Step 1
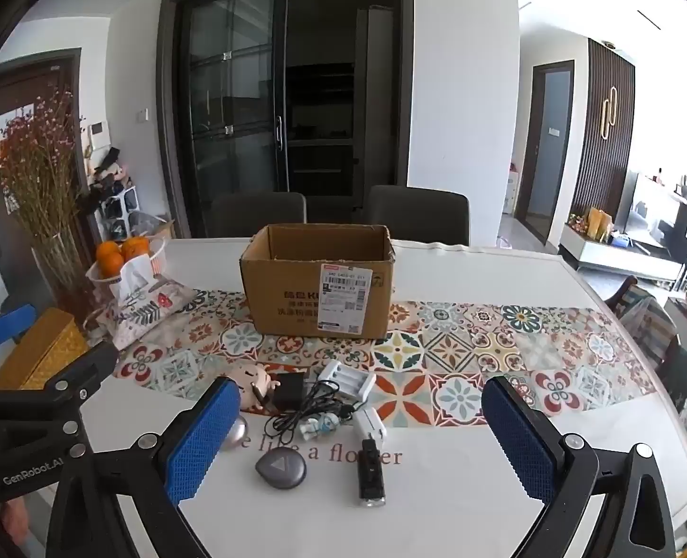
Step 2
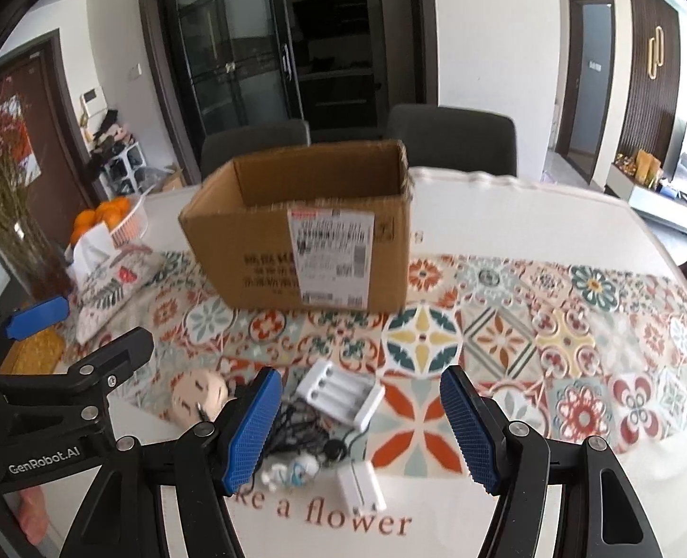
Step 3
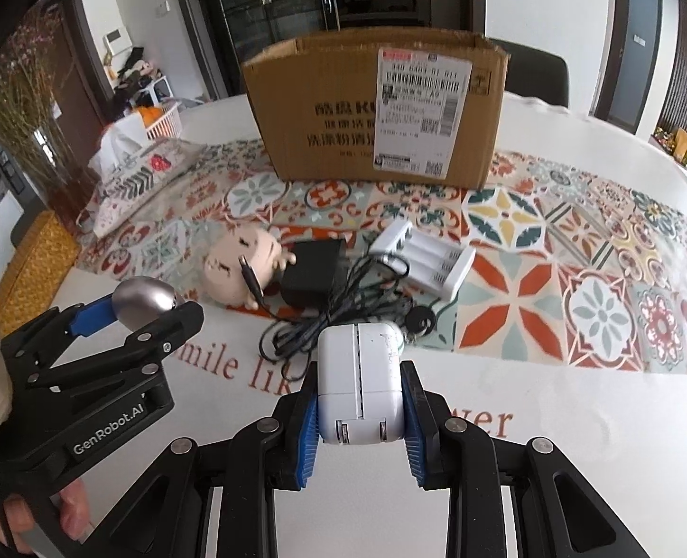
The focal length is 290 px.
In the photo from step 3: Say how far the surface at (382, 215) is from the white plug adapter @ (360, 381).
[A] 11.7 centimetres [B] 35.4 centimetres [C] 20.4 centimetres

[C]

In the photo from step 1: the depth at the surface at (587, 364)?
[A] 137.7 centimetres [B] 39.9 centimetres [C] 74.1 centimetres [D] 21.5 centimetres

[B]

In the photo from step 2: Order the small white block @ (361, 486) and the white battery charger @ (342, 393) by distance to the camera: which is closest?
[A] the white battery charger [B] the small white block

[B]

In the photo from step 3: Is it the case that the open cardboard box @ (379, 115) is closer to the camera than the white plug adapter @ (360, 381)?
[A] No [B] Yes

[A]

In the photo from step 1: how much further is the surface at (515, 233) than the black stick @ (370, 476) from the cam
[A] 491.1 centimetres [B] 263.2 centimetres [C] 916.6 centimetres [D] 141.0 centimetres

[B]

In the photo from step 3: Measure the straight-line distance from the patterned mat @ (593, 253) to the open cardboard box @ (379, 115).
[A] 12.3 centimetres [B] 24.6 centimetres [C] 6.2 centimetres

[B]

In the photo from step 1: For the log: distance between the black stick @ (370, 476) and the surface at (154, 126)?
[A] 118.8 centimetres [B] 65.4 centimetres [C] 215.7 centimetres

[C]

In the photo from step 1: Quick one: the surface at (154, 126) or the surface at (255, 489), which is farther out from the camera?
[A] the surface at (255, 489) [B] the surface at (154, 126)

[B]

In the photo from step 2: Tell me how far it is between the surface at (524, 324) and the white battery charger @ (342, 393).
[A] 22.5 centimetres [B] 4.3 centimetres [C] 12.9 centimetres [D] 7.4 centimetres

[A]

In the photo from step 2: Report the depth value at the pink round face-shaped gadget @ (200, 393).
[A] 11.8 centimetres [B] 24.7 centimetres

[B]

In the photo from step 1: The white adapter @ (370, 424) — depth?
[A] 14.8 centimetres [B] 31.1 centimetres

[B]

